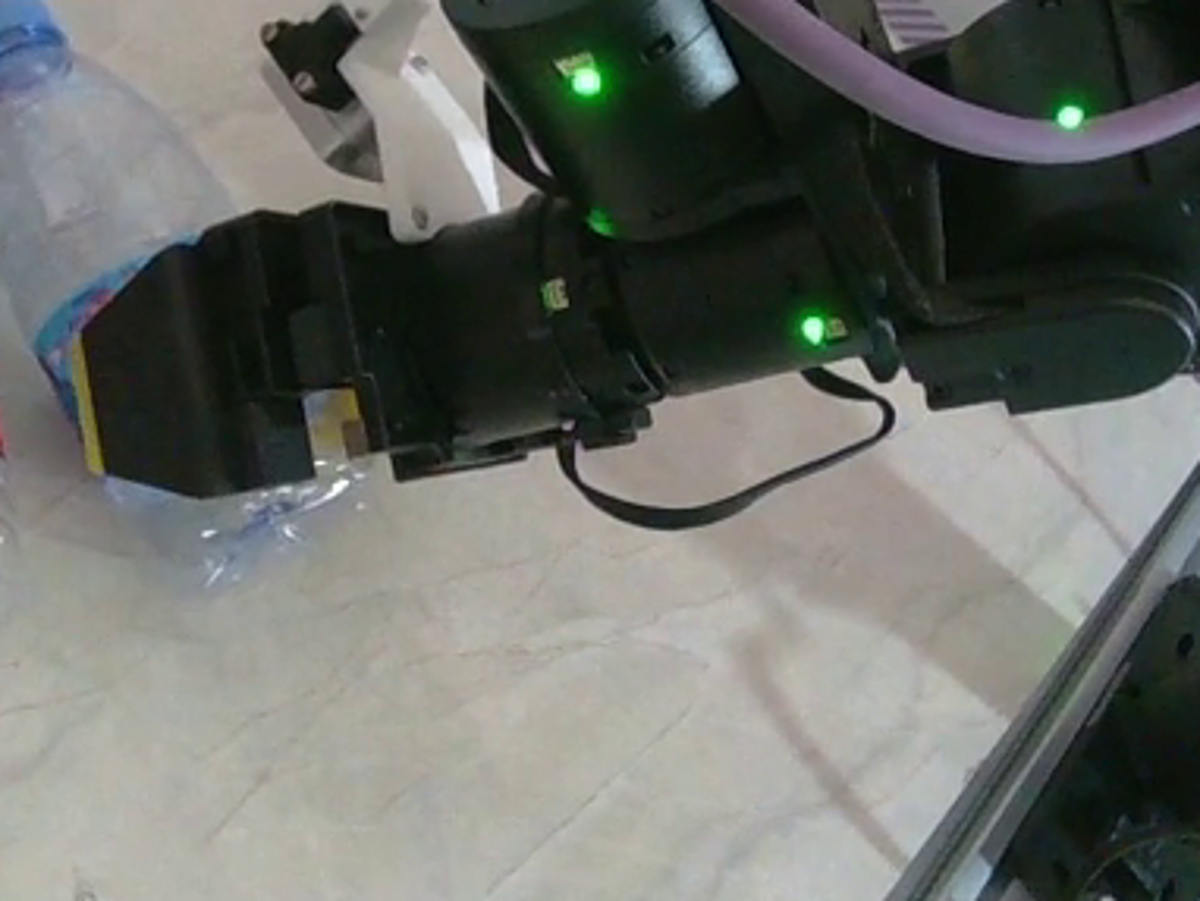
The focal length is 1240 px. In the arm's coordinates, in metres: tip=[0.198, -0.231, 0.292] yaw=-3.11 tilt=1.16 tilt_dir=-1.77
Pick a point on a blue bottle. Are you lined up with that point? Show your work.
Blue bottle: pixel (67, 224)
Where the gripper would land if lowered vertically: below the picture
Gap right in the picture ~ -0.056 m
Gap up in the picture ~ 0.219 m
Picture right, in the arm's axes = (cos(yaw), sin(yaw)) = (cos(-3.11), sin(-3.11)) = (-1.000, -0.032)
Picture up, in the arm's axes = (-sin(yaw), cos(yaw)) = (0.032, -1.000)
Move = gap right * picture right + gap up * picture up = -0.056 * (-1.000, -0.032) + 0.219 * (0.032, -1.000) = (0.063, -0.217) m
New position = tip + move = (0.198, -0.231) + (0.063, -0.217) = (0.261, -0.448) m
Length of the move = sqrt(0.063**2 + (-0.217)**2) = 0.226 m
Lined up (within 0.02 m)? 0.226 >= 0.02, so no
